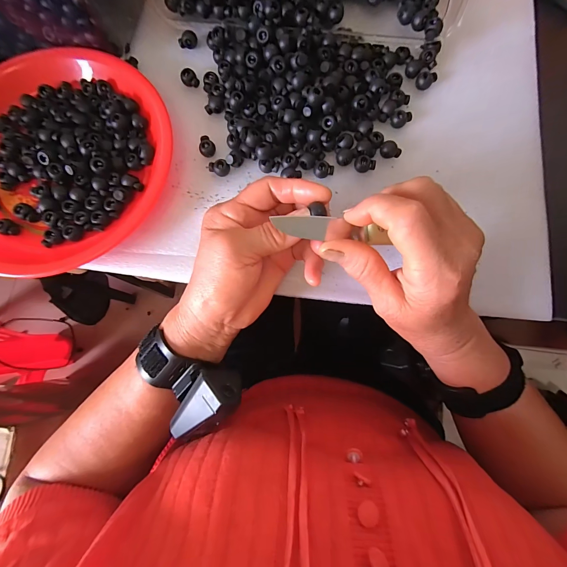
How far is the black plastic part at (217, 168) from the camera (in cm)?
28.7
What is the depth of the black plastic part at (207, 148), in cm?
29.3
